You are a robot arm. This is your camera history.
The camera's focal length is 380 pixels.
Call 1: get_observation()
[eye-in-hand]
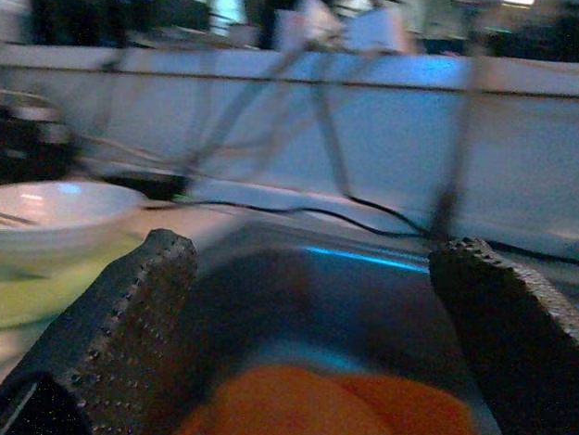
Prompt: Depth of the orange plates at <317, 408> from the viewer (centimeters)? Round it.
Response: 35

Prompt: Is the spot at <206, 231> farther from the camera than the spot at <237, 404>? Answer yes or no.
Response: yes

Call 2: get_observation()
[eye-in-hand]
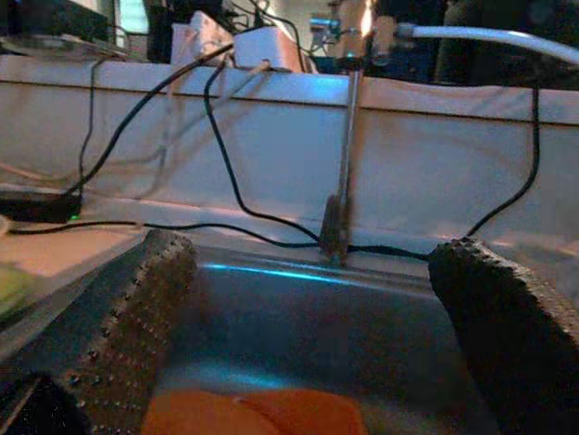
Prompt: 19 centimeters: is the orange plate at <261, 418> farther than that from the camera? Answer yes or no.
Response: yes

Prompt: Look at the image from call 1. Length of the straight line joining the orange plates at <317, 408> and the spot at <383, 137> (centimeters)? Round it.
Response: 32

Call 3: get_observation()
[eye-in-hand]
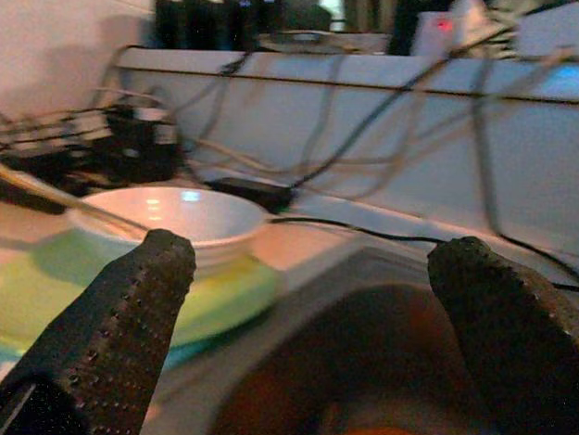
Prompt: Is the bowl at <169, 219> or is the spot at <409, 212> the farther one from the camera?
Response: spot at <409, 212>

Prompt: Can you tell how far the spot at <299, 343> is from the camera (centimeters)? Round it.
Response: 30

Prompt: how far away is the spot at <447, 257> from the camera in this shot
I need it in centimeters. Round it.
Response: 9

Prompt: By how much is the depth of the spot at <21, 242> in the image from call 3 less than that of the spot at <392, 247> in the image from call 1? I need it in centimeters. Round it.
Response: 9

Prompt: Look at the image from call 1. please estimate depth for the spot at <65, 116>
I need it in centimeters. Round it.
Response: 70

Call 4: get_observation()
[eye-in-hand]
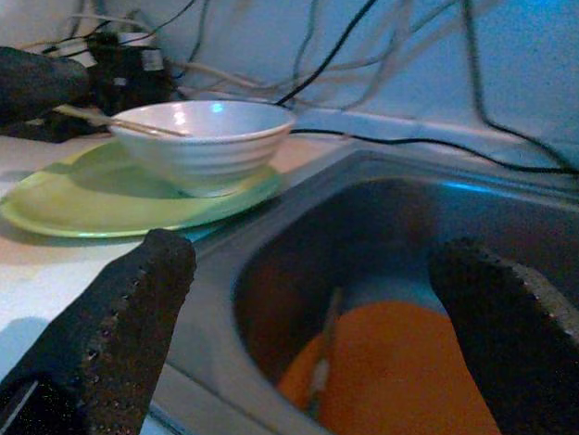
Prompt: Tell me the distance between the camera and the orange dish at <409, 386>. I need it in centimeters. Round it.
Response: 29

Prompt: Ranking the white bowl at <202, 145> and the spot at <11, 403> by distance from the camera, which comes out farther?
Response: white bowl at <202, 145>

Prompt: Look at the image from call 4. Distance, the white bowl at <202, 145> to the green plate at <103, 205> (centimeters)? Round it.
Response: 11

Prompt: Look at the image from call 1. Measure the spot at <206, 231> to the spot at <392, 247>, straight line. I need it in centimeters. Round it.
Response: 24

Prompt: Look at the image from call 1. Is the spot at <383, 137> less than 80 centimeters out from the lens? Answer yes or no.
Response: yes

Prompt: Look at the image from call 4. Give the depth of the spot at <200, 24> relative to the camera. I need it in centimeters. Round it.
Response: 62

